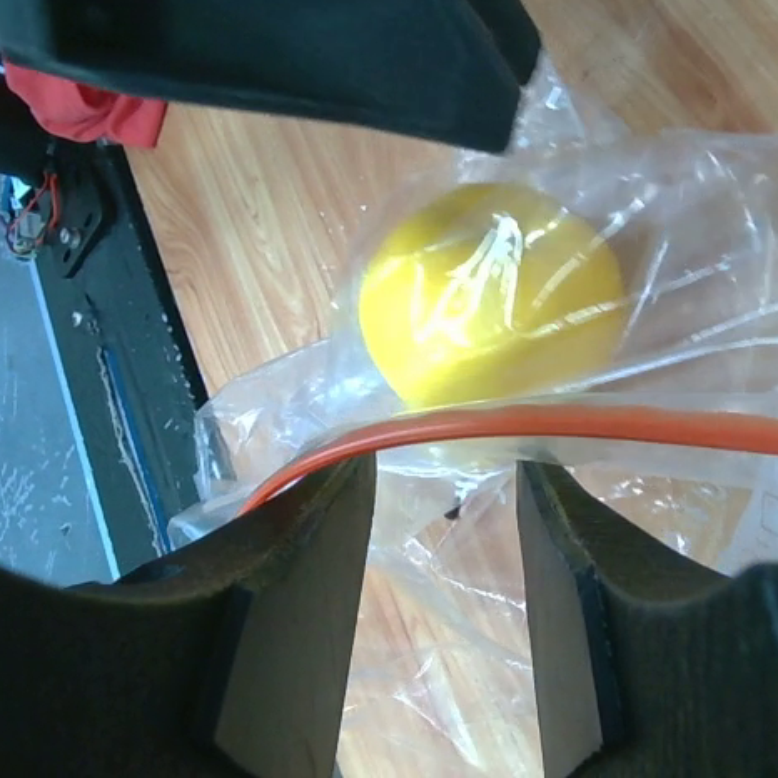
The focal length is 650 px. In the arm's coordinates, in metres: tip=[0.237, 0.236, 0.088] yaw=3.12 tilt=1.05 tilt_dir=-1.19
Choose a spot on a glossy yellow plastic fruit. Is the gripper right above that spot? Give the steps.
Glossy yellow plastic fruit: at (495, 298)
Going straight down, the gripper lands at: (586, 444)
Error right in the image ≈ 0.005 m (measured in the arm's xy plane; from this camera angle, the point appears left of the landing spot)
Error up in the image ≈ 0.039 m
Image right, in the arm's axes = (cos(yaw), sin(yaw)) = (cos(3.12), sin(3.12)) = (-1.000, 0.022)
Image up, in the arm's axes = (-sin(yaw), cos(yaw)) = (-0.022, -1.000)
Move = error right * image right + error up * image up = 0.005 * (-1.000, 0.022) + 0.039 * (-0.022, -1.000) = (-0.006, -0.039) m
Goal = tip + move = (0.237, 0.236) + (-0.006, -0.039) = (0.231, 0.197) m
Distance to move = sqrt((-0.006)^2 + (-0.039)^2) = 0.039 m
Lined up (within 0.02 m)? 0.039 >= 0.02, so no
